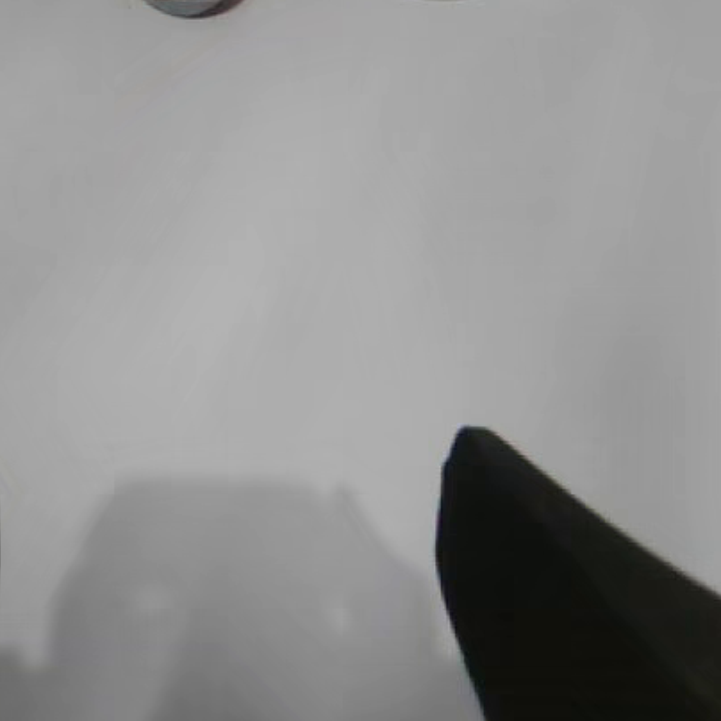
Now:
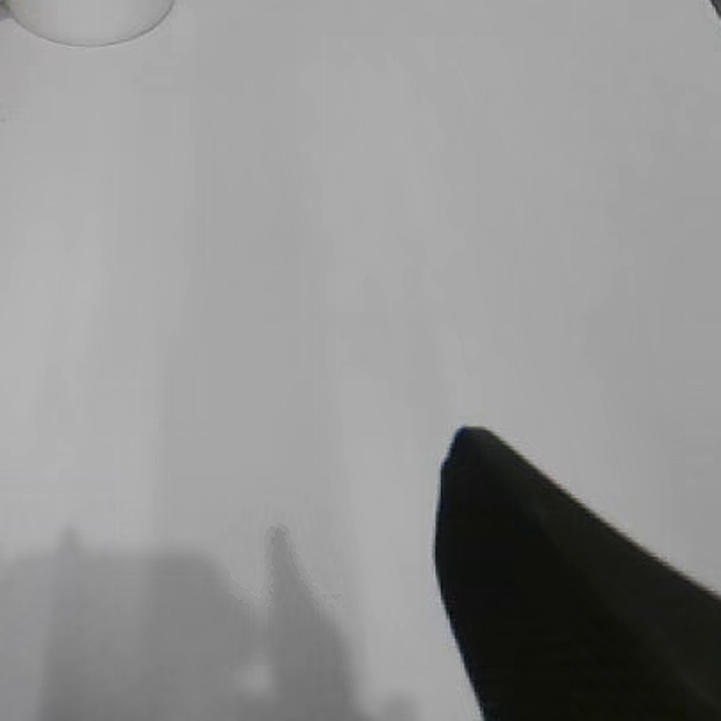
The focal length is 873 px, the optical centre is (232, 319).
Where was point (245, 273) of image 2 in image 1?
[504, 276]
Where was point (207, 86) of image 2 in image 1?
[523, 69]
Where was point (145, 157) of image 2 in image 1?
[436, 127]
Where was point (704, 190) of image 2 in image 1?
out of view
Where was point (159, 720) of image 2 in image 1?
[292, 683]
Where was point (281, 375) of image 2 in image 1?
[511, 392]
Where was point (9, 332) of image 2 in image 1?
[254, 263]
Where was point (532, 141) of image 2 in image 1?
out of view
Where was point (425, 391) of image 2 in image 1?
[665, 462]
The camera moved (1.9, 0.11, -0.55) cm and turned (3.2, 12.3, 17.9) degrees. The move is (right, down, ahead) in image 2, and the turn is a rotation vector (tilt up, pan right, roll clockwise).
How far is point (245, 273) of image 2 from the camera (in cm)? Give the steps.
Same point in image 1: (504, 276)
Lens distortion: small
Corrected for the turn = (504, 276) rotated by (-3.2, -12.3, -17.9) degrees = (293, 275)
Parallax in x = 293 − 245 = 48 px
Pixels from centre = 293 − 232 = 61 px
Depth = (focal length × move right − pixels from centre × move ahead) ÷ parallax = (873 × 1.9 − 61 × (-0.55)) ÷ 48 = (1658.7 − (-33.55)) ÷ 48 = 1692.25 ÷ 48 = 35.3 cm
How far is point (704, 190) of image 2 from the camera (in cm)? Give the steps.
Same point in image 1: out of view, so can't triangulate
Depth by eye ≈ 39.5 cm
